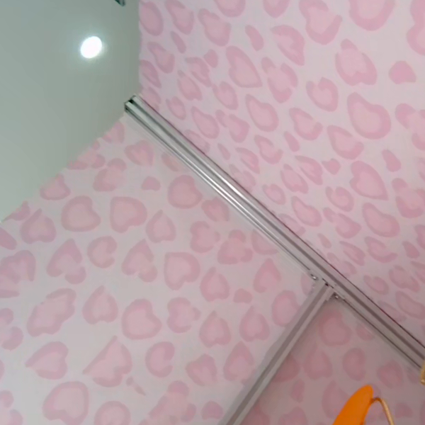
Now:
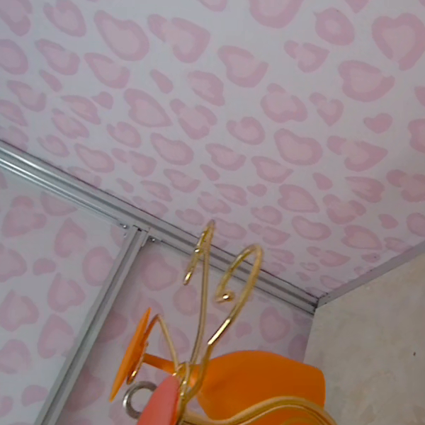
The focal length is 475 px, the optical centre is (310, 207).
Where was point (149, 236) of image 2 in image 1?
[333, 292]
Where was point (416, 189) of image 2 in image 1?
out of view
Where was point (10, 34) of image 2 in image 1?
[271, 99]
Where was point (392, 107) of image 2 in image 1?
out of view
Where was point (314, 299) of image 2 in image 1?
out of view
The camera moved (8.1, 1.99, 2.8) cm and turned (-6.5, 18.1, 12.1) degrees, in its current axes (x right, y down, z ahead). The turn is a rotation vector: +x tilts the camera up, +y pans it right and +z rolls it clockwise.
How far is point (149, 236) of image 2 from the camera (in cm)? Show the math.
Match in image 1: (333, 292)
Lens distortion: small, but non-square pixels can throw off triangulation
Estimated depth ~ 94.4 cm
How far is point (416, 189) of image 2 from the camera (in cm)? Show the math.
Match in image 1: out of view, so can't triangulate
Estimated depth ~ 67.8 cm
